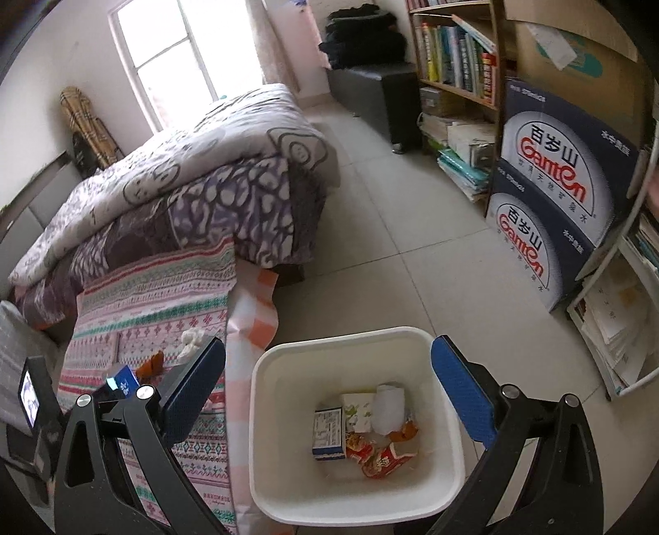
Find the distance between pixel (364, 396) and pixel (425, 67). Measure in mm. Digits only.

1095

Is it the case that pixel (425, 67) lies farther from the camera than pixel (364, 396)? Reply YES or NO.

YES

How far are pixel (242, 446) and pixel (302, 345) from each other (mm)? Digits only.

150

